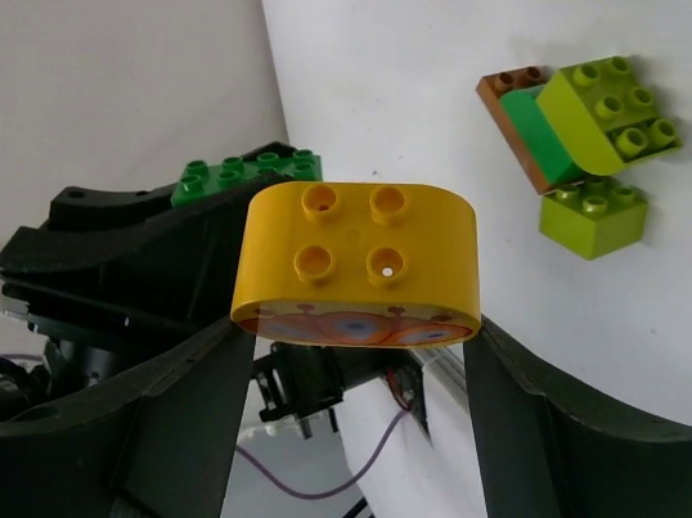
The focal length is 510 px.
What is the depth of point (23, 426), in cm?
6.6
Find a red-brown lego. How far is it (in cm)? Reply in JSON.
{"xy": [493, 86], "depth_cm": 23.7}
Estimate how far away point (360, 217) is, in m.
0.116
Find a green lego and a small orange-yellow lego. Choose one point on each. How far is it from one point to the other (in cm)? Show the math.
Green lego: at (593, 216), depth: about 20.6 cm
Small orange-yellow lego: at (347, 264), depth: about 11.3 cm
Gap across the image: about 9.7 cm
Depth gap = 20.6 - 11.3 = 9.3 cm
Total distance = sqrt(gap across the image^2 + depth gap^2) = sqrt(9.7^2 + 9.3^2) = 13.4 cm
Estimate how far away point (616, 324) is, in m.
0.252
